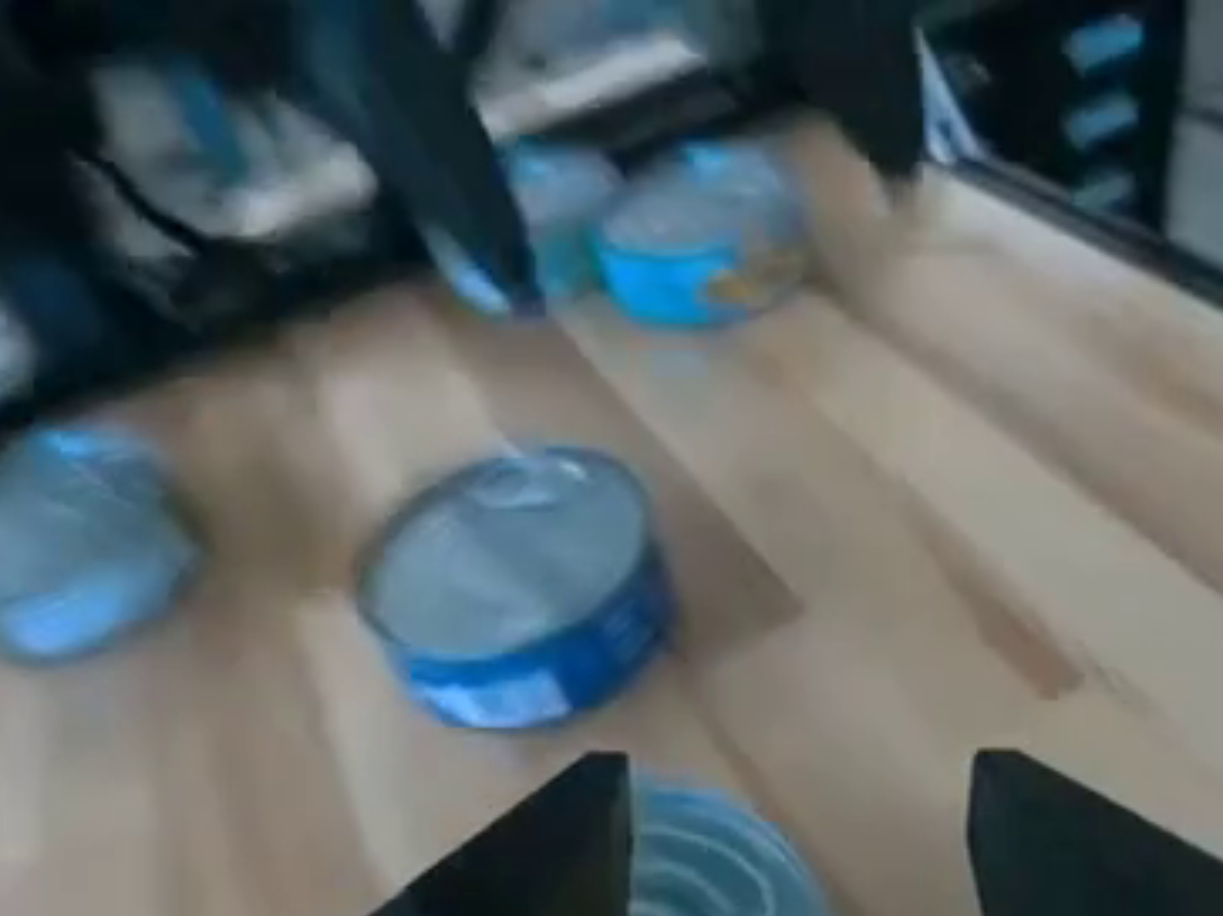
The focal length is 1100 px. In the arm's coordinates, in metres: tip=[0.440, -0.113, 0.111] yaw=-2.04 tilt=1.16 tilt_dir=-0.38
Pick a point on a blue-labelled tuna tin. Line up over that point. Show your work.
Blue-labelled tuna tin: pixel (517, 604)
Where the gripper would land: below the image
Error right in the image ≈ -0.084 m
Error up in the image ≈ 0.143 m
Image right, in the arm's axes = (cos(yaw), sin(yaw)) = (cos(-2.04), sin(-2.04)) = (-0.452, -0.892)
Image up, in the arm's axes = (-sin(yaw), cos(yaw)) = (0.892, -0.452)
Move = error right × image right + error up × image up = -0.084 × (-0.452, -0.892) + 0.143 × (0.892, -0.452) = (0.166, 0.010) m
Target = tip + move = (0.440, -0.113) + (0.166, 0.010) = (0.606, -0.103) m
Length of the move = √(0.166² + 0.010²) = 0.166 m
Lined up before the move (within 0.02 m)? 0.166 ≥ 0.02, so no
